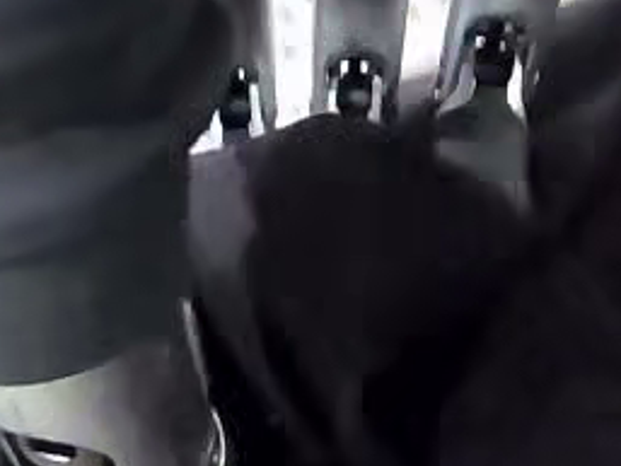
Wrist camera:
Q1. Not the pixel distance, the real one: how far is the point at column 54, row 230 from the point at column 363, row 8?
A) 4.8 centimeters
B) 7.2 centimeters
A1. B) 7.2 centimeters

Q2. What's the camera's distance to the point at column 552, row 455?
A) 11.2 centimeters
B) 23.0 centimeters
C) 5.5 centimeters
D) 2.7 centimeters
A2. A) 11.2 centimeters

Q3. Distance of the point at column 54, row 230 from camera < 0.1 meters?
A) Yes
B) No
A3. A) Yes

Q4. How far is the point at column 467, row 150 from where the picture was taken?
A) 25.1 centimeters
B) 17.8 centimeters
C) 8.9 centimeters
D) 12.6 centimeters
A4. D) 12.6 centimeters

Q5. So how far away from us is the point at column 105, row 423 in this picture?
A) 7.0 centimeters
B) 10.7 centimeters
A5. A) 7.0 centimeters

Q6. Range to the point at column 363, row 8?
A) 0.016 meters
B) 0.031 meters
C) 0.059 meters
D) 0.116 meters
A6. D) 0.116 meters

